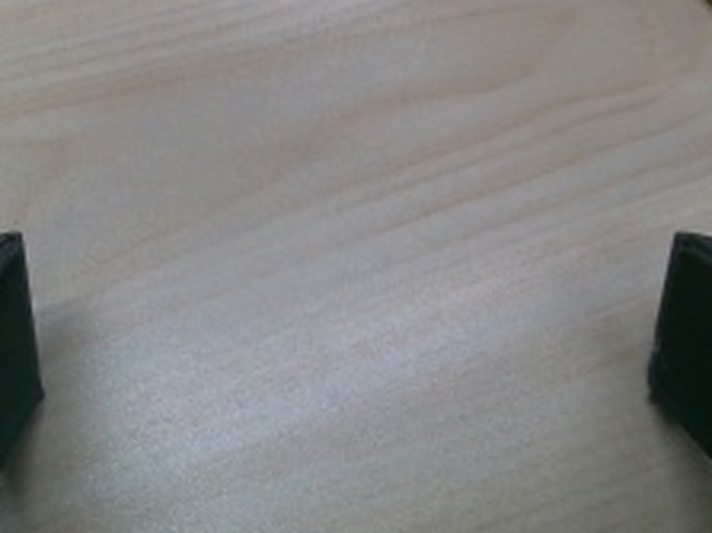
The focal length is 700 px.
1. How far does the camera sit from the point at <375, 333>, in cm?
10.3 cm.
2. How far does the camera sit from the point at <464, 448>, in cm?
9.8 cm.
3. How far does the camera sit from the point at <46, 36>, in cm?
11.9 cm.
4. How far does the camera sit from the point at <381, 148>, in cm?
11.6 cm.
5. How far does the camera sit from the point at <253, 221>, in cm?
10.8 cm.
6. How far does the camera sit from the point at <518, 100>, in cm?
12.3 cm.
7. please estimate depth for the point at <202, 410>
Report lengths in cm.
9.5 cm.
